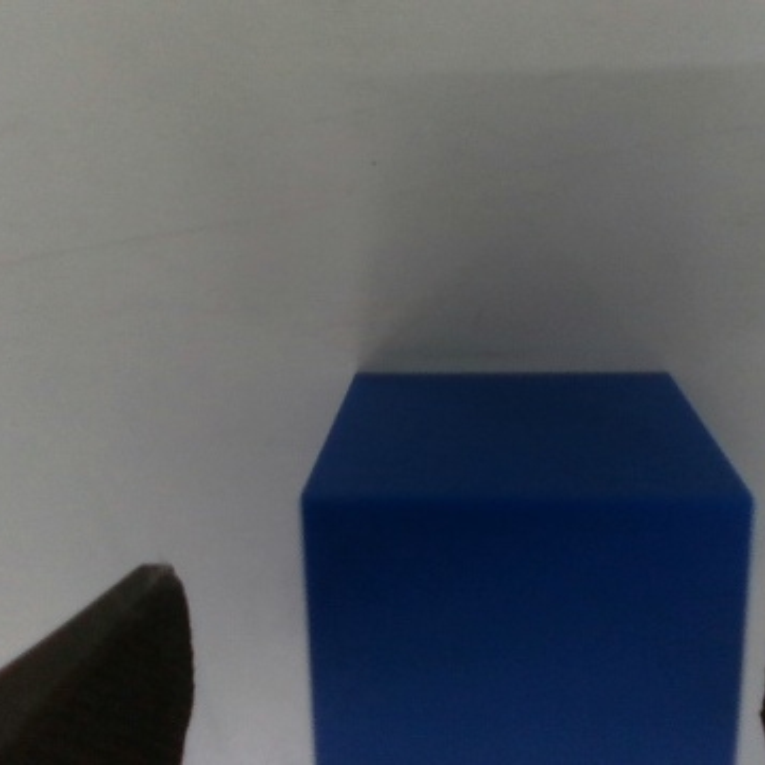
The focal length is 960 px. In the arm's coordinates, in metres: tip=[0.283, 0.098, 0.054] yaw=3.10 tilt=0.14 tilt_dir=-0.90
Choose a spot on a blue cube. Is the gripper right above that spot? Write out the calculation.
Blue cube: at (523, 557)
Spot straight below the gripper: (481, 636)
Offset right in the image ≈ 0.006 m
Offset up in the image ≈ 0.011 m
Image right, in the arm's axes = (cos(yaw), sin(yaw)) = (cos(3.10), sin(3.10)) = (-0.999, 0.042)
Image up, in the arm's axes = (-sin(yaw), cos(yaw)) = (-0.042, -0.999)
Move = offset right × image right + offset up × image up = 0.006 × (-0.999, 0.042) + 0.011 × (-0.042, -0.999) = (-0.006, -0.011) m
Goal = tip + move = (0.283, 0.098) + (-0.006, -0.011) = (0.277, 0.087) m
Length of the move = √((-0.006)² + (-0.011)²) = 0.013 m
Lined up (within 0.02 m)? 0.013 < 0.02, so yes
